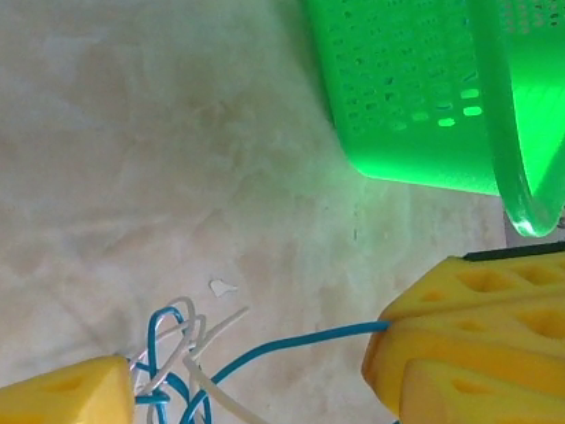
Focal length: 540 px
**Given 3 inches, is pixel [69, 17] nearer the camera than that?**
no

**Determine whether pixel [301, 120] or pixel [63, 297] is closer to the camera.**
pixel [63, 297]

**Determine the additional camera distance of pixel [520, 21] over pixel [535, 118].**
4.2 inches

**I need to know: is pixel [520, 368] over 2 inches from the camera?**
yes

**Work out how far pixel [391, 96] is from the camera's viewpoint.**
9.8 inches

